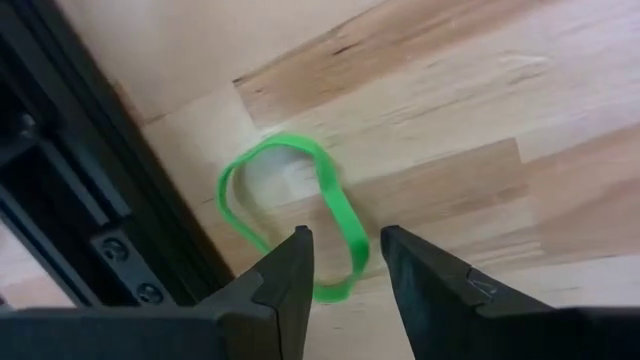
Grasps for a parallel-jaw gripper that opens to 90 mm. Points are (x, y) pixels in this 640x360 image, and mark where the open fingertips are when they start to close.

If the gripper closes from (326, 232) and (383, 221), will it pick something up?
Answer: Yes

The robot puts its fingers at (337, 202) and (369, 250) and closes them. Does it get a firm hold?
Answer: No

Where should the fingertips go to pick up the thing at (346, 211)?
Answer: [[315, 234], [399, 222]]

